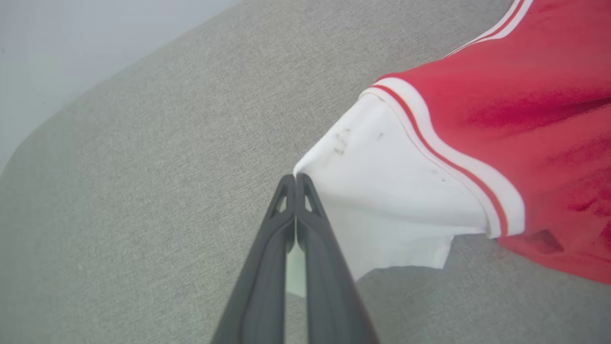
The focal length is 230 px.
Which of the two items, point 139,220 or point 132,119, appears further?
point 132,119

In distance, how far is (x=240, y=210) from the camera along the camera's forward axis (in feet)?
0.66

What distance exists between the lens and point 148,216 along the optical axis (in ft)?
0.72

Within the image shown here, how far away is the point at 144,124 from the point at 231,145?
0.403ft

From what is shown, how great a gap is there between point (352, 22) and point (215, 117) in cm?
18.0

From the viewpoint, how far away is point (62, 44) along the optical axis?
409mm

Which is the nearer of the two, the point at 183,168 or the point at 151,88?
the point at 183,168

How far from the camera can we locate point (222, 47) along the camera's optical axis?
0.944ft

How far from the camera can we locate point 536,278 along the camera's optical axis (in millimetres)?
153

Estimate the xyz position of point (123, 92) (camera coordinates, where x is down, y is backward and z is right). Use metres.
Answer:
(-0.096, -0.307, -0.241)

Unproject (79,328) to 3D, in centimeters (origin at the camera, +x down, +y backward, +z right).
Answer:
(15.0, -19.9, -20.4)

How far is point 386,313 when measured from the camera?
0.534ft

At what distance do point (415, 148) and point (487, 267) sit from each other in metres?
0.11

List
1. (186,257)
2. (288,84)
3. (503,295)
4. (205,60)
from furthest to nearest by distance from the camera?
(205,60) > (288,84) > (186,257) > (503,295)

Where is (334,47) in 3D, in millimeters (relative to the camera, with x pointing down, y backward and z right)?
(-122, -242, 34)

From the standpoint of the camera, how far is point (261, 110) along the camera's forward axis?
0.23m

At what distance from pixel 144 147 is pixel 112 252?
4.29 inches

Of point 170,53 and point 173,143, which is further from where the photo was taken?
point 170,53

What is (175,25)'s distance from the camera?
469mm

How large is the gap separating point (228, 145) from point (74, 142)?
0.23m

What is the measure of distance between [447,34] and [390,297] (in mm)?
241

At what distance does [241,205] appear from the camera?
202 millimetres

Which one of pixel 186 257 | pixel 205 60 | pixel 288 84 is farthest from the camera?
pixel 205 60
